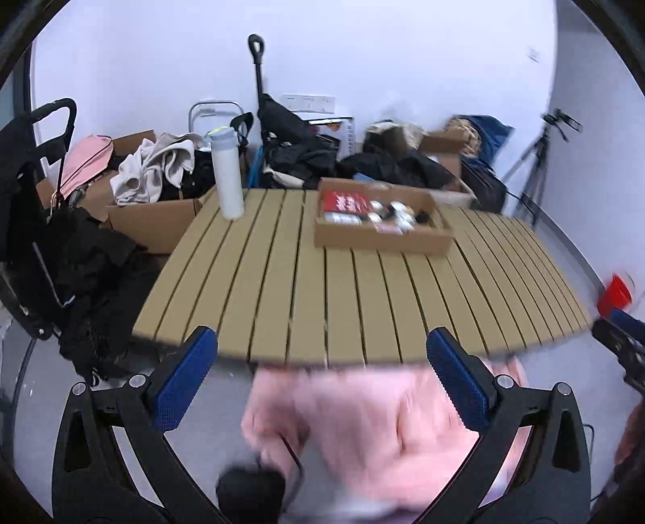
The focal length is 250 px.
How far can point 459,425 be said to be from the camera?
8.31 inches

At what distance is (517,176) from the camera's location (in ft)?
3.566

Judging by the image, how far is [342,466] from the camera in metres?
0.198

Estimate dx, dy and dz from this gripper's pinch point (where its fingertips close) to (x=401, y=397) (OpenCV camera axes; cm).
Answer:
(11.0, 15.5, 15.2)

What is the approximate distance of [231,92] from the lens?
90.4 centimetres

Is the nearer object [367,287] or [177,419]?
[177,419]

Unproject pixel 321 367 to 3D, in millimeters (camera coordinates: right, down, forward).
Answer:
(2, 160, 333)

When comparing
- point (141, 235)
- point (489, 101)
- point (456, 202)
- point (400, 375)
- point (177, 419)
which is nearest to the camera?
point (177, 419)

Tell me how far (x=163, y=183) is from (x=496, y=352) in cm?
96.7

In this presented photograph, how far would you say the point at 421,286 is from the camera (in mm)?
458

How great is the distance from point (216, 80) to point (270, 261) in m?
0.976

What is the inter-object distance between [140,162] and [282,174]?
0.522 m

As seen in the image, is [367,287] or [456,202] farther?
[456,202]

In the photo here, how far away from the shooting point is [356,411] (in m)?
0.255

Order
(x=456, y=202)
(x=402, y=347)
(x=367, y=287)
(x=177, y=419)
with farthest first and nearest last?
(x=456, y=202) > (x=367, y=287) > (x=402, y=347) > (x=177, y=419)

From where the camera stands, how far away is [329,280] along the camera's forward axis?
0.459 metres

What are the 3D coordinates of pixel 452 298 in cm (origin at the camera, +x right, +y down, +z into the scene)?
(26.3, 8.2, 43.8)

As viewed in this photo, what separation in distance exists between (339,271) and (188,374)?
0.407 meters

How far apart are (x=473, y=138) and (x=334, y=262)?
0.986 metres

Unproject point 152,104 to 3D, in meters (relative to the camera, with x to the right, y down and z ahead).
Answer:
(-0.855, -0.780, 0.873)

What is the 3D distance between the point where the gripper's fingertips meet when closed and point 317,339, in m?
0.252

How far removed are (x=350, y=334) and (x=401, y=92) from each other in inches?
42.60

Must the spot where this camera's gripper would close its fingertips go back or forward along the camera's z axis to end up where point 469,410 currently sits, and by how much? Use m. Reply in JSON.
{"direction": "back", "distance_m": 0.069}

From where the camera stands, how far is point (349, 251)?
520 millimetres

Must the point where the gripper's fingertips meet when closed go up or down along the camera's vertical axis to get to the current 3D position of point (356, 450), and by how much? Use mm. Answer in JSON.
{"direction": "down", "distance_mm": 179}

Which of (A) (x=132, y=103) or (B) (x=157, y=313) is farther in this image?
(A) (x=132, y=103)

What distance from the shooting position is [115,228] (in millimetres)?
658
